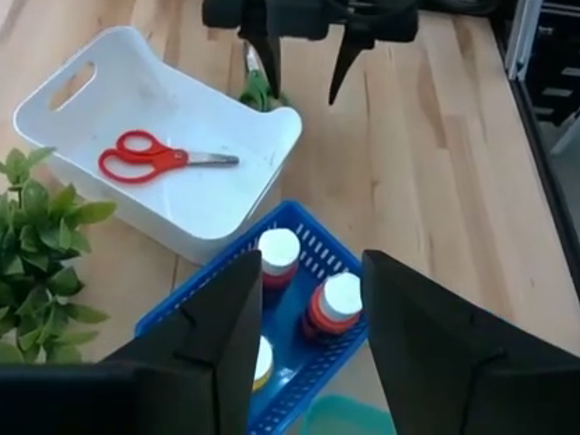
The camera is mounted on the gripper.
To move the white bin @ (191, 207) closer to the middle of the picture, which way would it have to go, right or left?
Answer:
right
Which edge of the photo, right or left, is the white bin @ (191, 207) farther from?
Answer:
right
